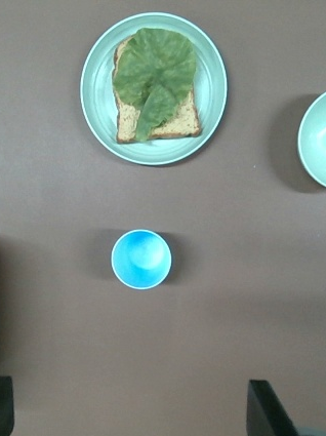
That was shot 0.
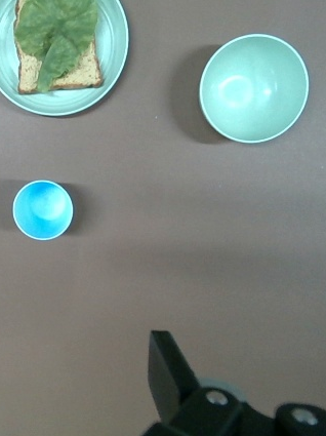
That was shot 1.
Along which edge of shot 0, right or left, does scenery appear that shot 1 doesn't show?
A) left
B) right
A)
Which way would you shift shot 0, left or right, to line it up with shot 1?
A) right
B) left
B)
